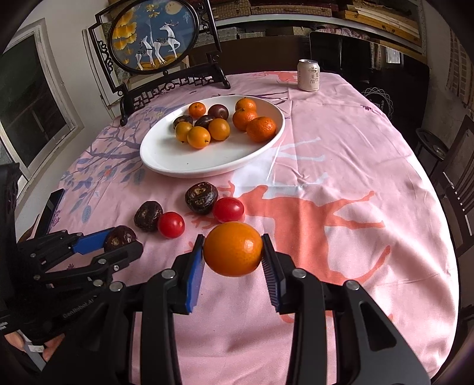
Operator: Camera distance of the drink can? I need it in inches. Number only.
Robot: 14.7
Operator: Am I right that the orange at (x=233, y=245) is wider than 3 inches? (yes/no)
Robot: no
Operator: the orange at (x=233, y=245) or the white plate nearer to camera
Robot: orange
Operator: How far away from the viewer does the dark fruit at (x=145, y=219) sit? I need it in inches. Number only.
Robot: 8.0
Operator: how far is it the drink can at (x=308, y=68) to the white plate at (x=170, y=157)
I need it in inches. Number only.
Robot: 16.4
